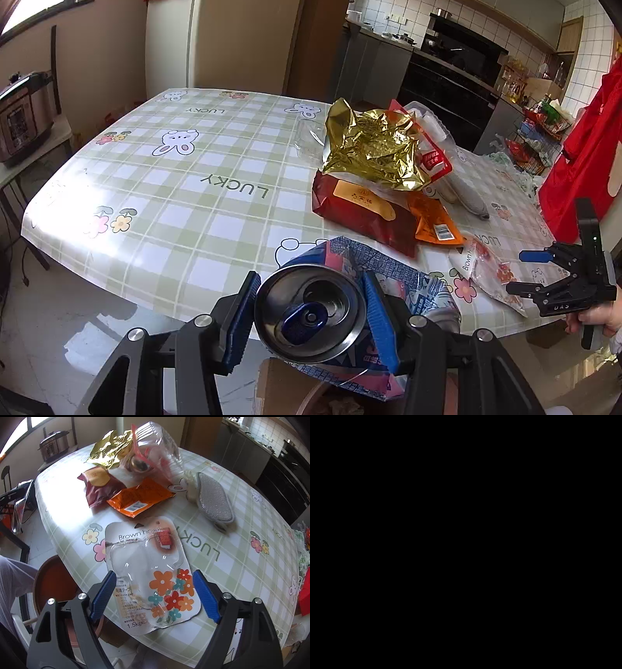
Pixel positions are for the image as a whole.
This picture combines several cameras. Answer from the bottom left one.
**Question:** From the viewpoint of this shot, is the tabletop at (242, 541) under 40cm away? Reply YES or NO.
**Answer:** YES

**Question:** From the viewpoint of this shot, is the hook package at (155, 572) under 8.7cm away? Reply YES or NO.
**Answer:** NO

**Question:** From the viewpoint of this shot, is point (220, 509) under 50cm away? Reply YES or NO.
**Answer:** YES

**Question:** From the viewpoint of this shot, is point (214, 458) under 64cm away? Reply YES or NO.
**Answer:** NO

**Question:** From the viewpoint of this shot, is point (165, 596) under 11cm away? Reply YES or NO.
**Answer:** NO

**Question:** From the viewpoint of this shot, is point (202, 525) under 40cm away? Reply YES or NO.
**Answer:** YES

